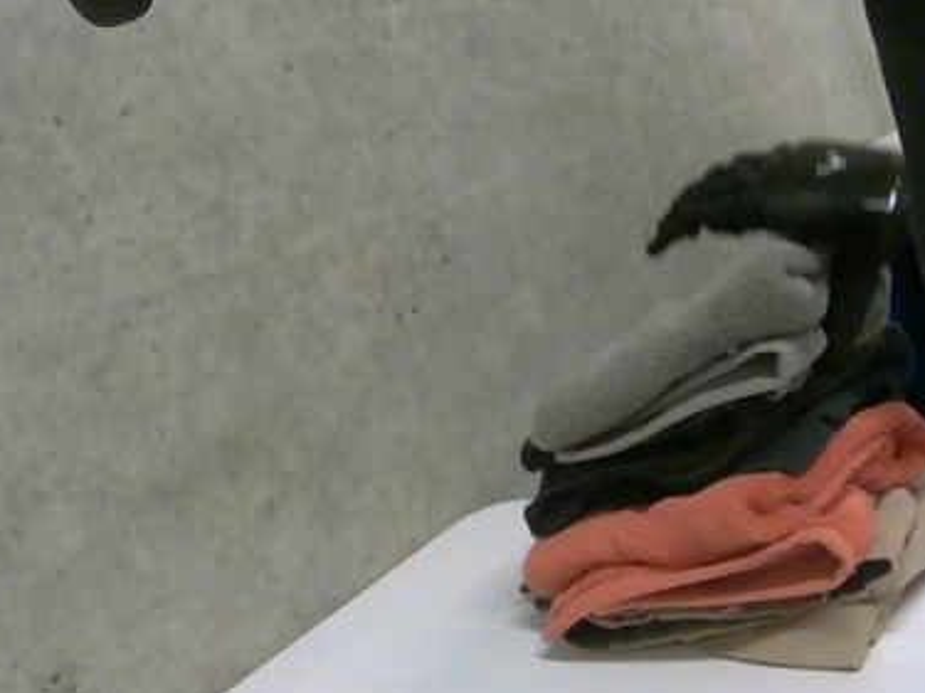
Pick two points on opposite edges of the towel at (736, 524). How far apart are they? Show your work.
Actual size ~ 6.5 cm
Edge pixels: (721, 485), (764, 597)
Size in the image = sqrt((764 - 721)**2 + (597 - 485)**2) = 120 px
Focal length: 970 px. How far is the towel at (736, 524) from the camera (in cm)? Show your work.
Distance = focal length * actual size / size in the image = 970 * 6.5 / 120 = 52.5 cm
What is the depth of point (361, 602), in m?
0.821
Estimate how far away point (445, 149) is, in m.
1.056
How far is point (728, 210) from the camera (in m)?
0.585
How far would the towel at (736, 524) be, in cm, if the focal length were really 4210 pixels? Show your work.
Distance = focal length * actual size / size in the image = 4210 * 6.5 / 120 = 228.0 cm
